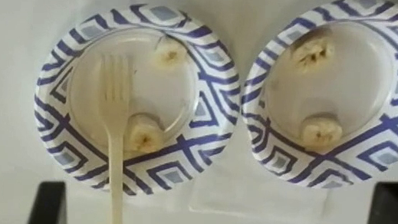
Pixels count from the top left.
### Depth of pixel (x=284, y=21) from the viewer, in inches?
17in

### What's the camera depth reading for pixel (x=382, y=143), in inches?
19in

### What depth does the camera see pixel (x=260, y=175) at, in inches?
19in

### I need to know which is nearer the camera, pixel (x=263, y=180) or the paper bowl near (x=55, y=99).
the paper bowl near (x=55, y=99)

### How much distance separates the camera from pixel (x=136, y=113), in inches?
17in

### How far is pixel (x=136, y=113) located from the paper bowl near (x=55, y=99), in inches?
3in

